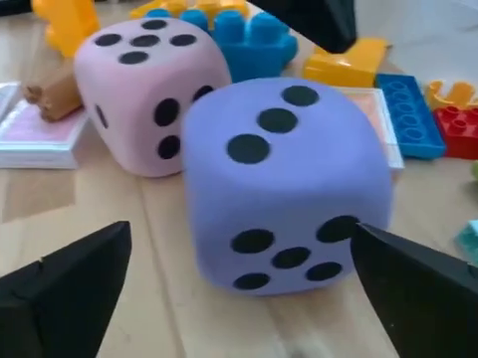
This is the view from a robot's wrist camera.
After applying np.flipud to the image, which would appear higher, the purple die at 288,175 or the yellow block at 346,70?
the purple die
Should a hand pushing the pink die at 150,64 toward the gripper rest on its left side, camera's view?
yes
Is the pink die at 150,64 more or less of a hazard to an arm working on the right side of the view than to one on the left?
less
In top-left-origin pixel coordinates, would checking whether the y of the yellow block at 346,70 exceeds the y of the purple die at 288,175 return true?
no
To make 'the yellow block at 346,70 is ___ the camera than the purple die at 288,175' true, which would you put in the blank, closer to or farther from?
farther from
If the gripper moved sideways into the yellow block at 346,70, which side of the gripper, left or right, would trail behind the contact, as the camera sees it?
left
